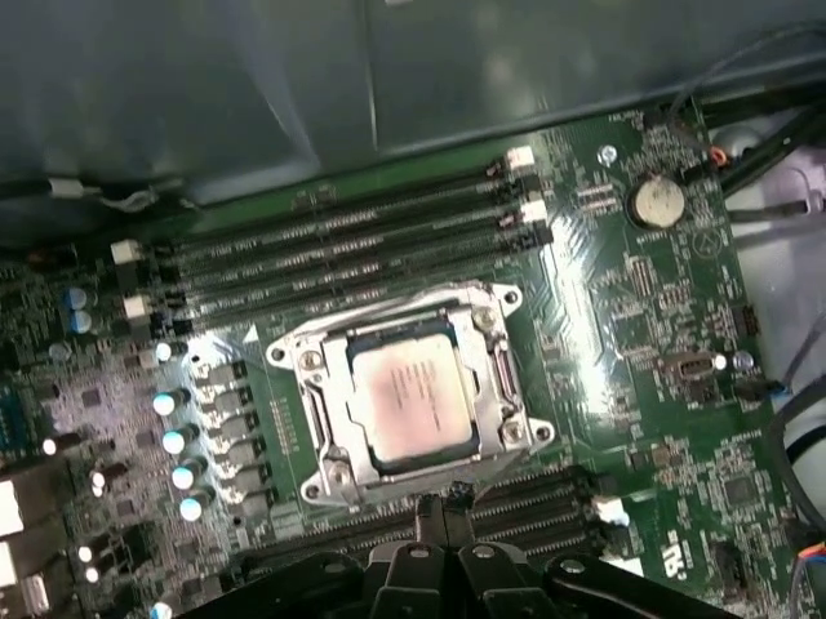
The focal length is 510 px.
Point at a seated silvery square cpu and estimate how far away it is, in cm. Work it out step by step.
Position in the image: (408, 386)
Opposite edges: (308, 419), (514, 371)
Span in pixels = √((514 - 308)² + (419 - 371)²) = 212 px
Actual span ≈ 8.3 cm
Depth = focal length · actual span / span in pixels = 510 · 8.3 / 212 = 20.0 cm
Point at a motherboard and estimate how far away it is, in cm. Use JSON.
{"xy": [514, 316], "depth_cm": 20.7}
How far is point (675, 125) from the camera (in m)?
0.207
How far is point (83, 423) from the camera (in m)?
0.200
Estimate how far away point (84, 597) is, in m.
0.199
